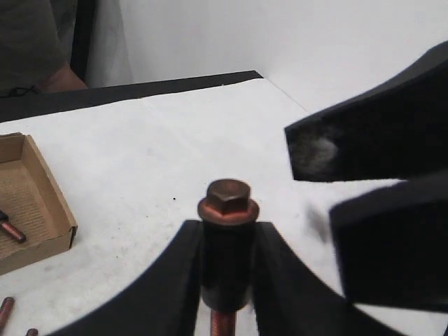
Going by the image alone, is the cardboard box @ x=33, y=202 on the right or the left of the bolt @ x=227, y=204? Left.
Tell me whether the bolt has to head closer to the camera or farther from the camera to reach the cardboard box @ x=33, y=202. Farther.
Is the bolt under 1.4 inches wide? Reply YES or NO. YES.
